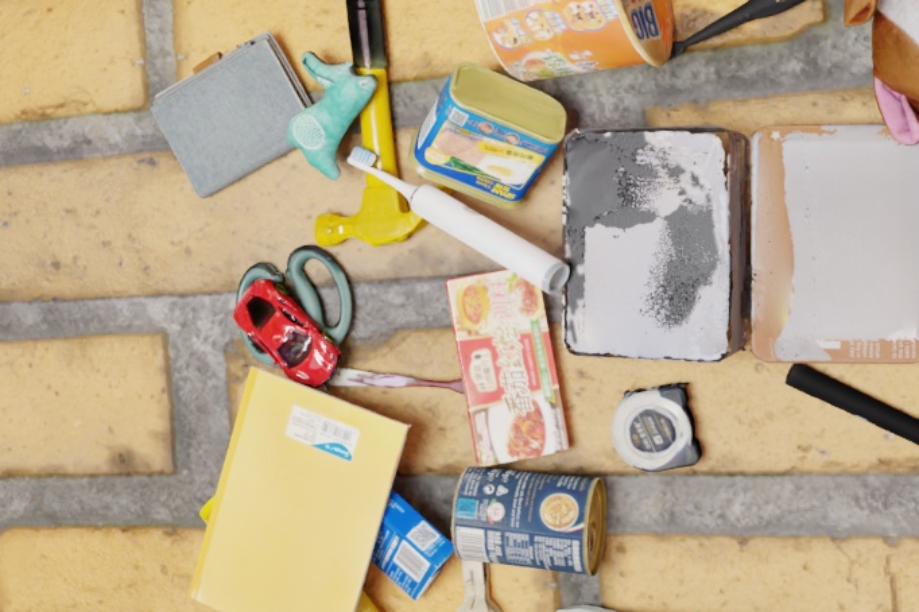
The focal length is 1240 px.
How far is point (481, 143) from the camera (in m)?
0.93
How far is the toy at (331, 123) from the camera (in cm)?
102.0
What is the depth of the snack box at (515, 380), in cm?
99.8
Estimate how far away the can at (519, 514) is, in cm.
98.0
